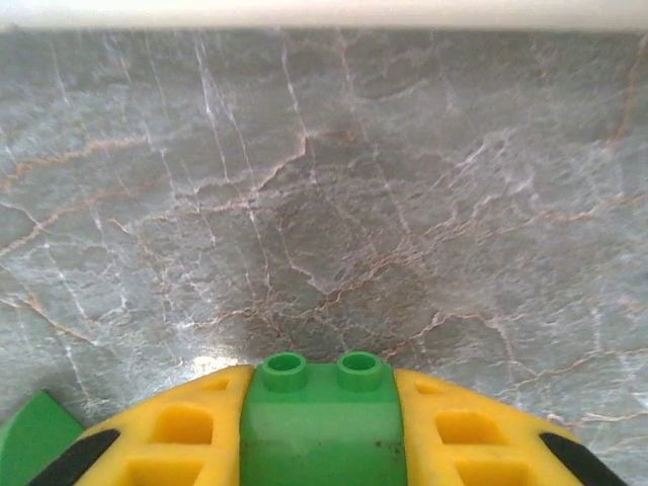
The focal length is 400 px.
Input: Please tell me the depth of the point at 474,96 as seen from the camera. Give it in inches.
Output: 3.8
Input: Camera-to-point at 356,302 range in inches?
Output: 4.2
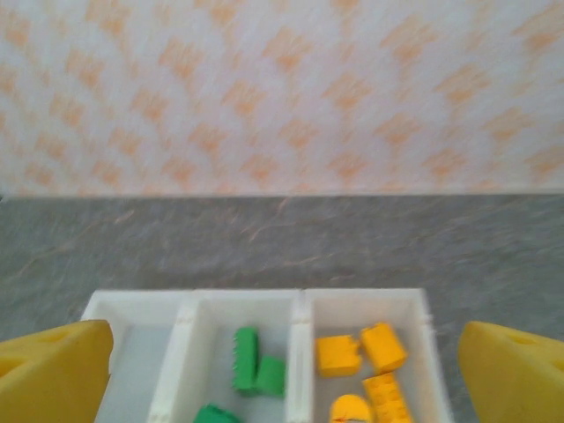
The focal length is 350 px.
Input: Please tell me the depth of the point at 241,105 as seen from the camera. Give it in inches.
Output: 19.1
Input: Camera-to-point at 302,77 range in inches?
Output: 17.6
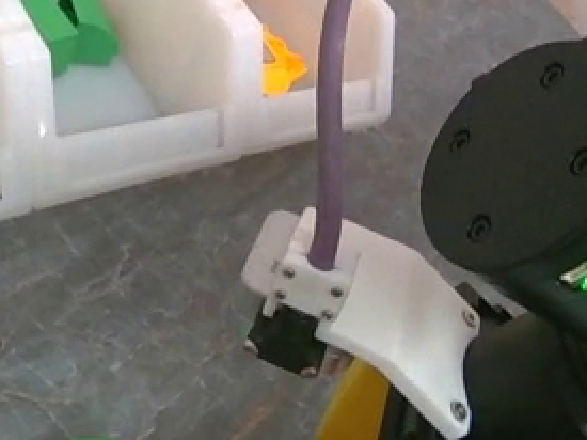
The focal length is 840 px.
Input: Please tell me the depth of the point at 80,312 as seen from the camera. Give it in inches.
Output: 14.5
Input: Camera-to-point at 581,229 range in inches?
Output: 6.6
